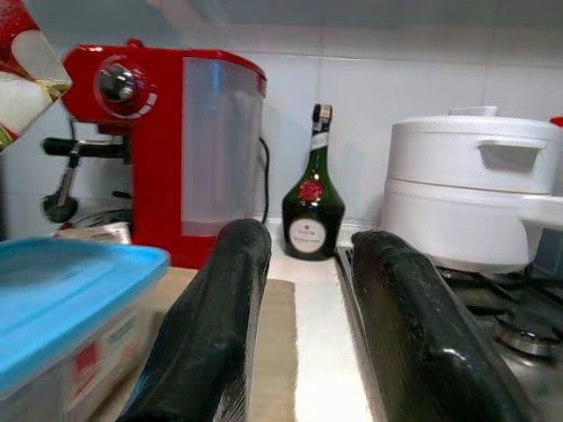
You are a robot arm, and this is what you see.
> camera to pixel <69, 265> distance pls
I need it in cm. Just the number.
24.3
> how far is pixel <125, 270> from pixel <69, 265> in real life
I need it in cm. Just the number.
3.9
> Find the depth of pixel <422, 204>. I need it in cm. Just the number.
43.1
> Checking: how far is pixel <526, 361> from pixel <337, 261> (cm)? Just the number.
30.5
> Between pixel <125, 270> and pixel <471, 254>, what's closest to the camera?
pixel <125, 270>
